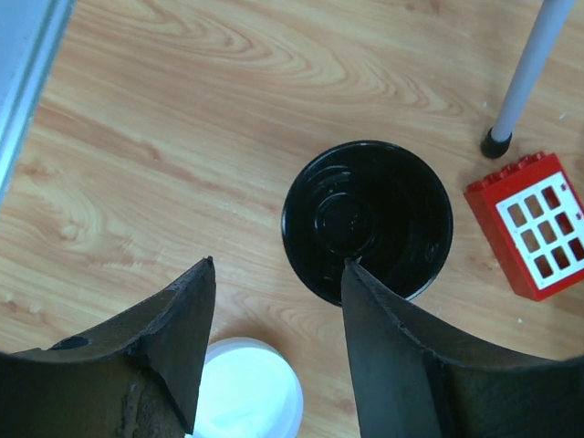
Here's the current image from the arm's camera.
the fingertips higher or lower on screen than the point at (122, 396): higher
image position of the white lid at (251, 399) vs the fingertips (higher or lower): lower
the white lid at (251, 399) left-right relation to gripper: left
